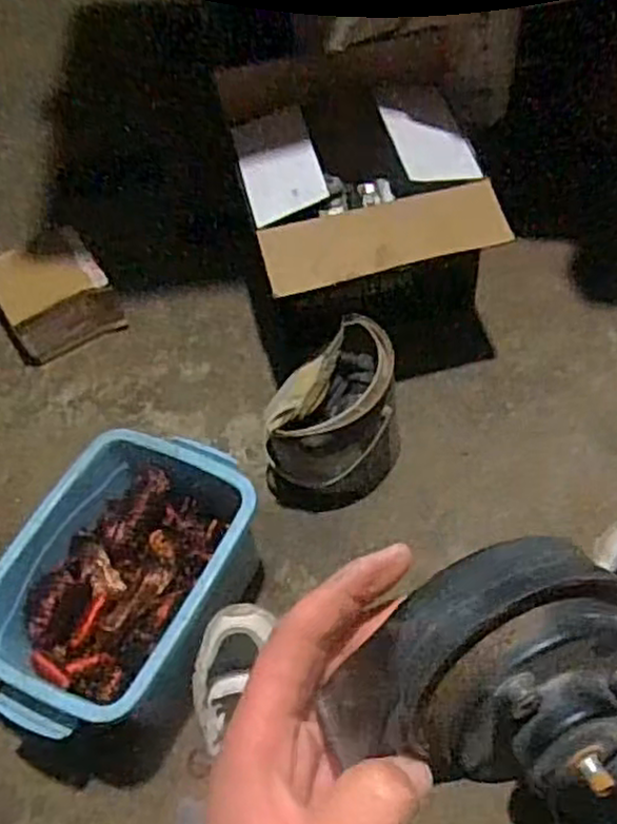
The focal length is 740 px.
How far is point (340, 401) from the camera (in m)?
0.78
